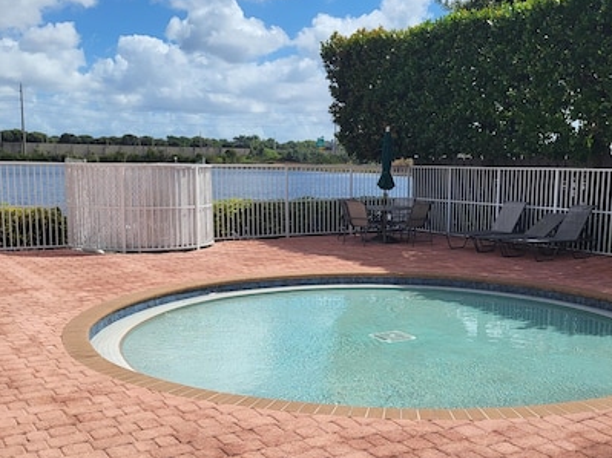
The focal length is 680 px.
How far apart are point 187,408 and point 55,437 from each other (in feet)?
3.14

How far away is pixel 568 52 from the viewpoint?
47.3ft

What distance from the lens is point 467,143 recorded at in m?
17.3

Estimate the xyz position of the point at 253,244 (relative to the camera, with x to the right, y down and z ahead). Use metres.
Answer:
(-1.19, 0.36, 15.86)

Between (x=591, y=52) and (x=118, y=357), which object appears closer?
(x=118, y=357)

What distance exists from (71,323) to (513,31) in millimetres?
12001

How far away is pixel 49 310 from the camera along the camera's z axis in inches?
346

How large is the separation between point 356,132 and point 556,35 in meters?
7.36

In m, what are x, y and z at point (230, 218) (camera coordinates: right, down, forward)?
(-1.79, -0.25, 16.61)

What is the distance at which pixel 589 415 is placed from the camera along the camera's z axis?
4.97 meters

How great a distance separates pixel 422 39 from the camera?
1799 cm

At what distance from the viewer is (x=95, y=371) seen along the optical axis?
20.4 ft

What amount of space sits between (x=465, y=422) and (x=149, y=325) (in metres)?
5.30

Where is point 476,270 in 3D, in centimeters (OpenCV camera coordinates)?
(305, 74, 1205)

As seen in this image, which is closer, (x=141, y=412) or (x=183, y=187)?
(x=141, y=412)

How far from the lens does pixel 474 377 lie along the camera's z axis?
22.3ft

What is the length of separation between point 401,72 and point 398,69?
228mm

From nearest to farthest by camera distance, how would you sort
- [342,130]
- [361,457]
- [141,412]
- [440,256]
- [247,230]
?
[361,457] → [141,412] → [440,256] → [247,230] → [342,130]

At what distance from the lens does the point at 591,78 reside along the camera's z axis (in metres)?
14.4

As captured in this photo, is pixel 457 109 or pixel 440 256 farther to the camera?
pixel 457 109

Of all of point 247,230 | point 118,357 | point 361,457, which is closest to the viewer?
point 361,457

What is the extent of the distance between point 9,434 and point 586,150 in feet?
43.0

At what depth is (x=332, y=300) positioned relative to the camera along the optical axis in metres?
10.6
